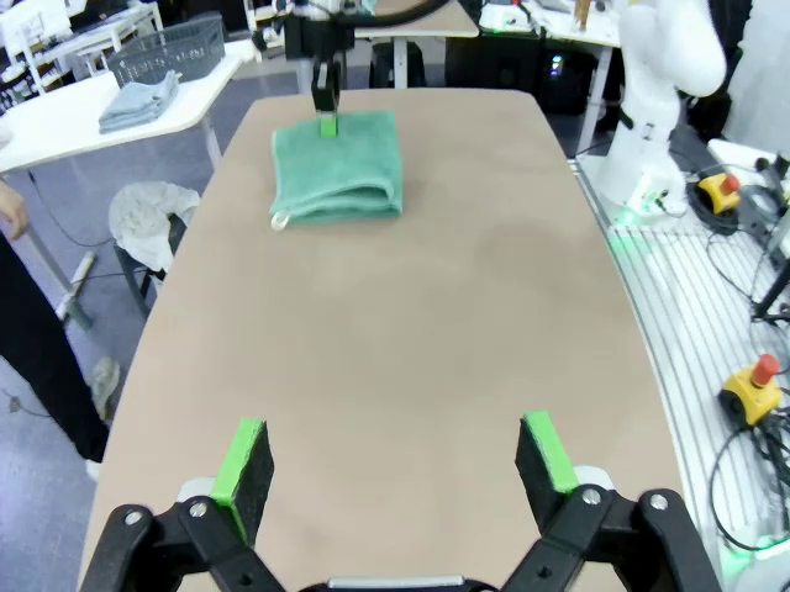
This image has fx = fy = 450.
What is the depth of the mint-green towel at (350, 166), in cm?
63.4
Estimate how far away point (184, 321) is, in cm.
50.4
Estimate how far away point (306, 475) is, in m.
0.387
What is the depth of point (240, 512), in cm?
9.7
